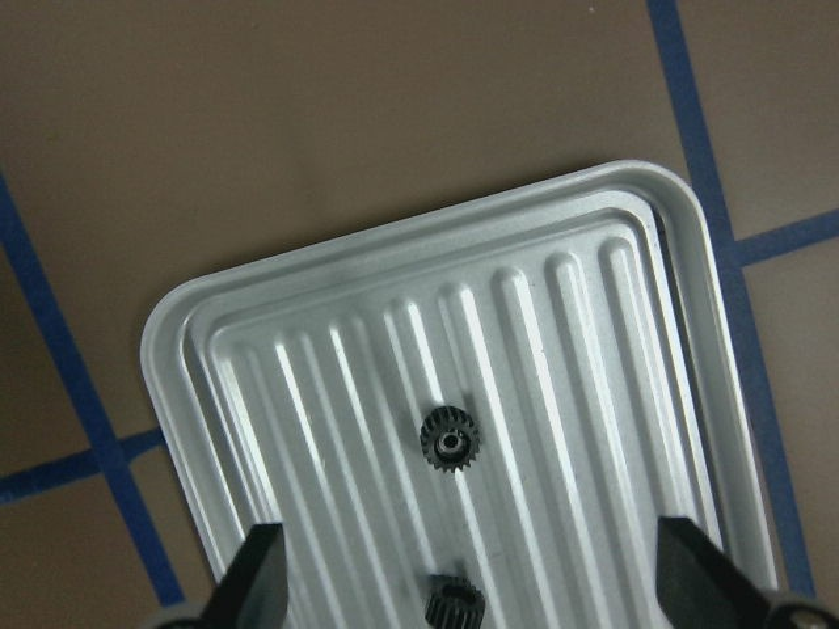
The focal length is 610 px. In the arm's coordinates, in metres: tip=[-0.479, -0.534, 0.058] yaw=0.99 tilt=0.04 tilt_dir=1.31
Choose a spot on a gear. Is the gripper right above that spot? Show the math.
Gear: at (450, 439)
Where the gripper would land: (450, 462)
Error right in the image ~ 0.000 m
Error up in the image ~ 0.007 m
Image right, in the arm's axes = (cos(yaw), sin(yaw)) = (cos(0.99), sin(0.99)) = (0.549, 0.836)
Image up, in the arm's axes = (-sin(yaw), cos(yaw)) = (-0.836, 0.549)
Move = error right * image right + error up * image up = 0.000 * (0.549, 0.836) + 0.007 * (-0.836, 0.549) = (-0.006, 0.004) m
Target = tip + move = (-0.479, -0.534) + (-0.006, 0.004) = (-0.485, -0.530) m
Distance to move = sqrt((-0.006)**2 + 0.004**2) = 0.007 m
Lined up (within 0.02 m)? 0.007 < 0.02, so yes
